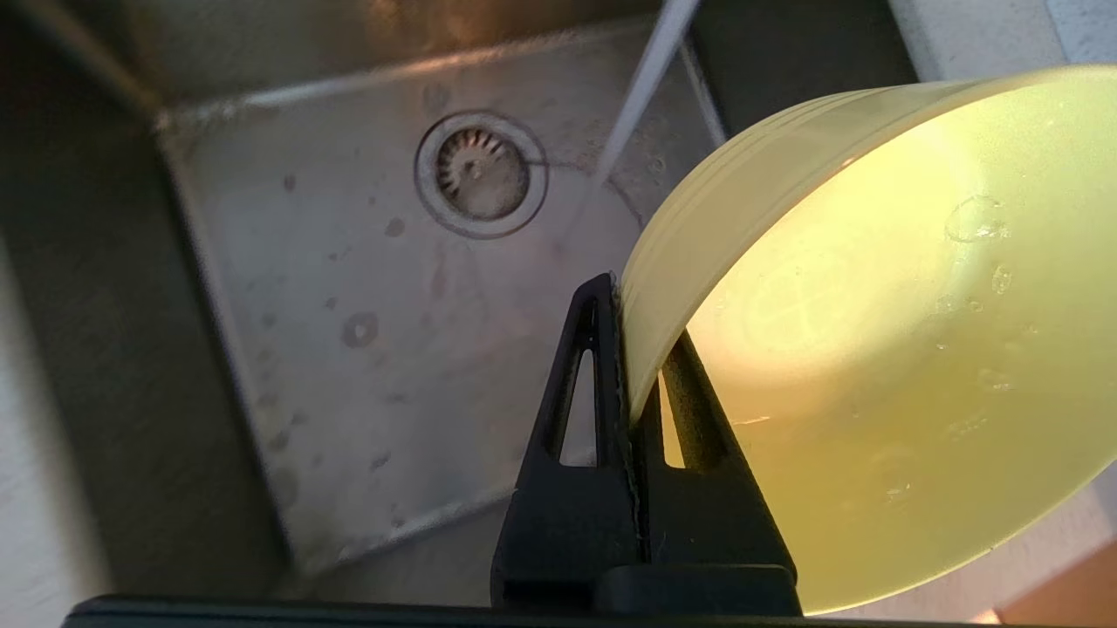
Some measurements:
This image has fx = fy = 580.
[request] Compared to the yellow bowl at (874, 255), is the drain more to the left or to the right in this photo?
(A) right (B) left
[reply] (B) left
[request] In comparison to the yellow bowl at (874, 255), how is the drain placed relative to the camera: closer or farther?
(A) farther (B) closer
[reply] (A) farther
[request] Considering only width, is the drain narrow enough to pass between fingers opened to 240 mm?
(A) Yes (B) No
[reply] (A) Yes
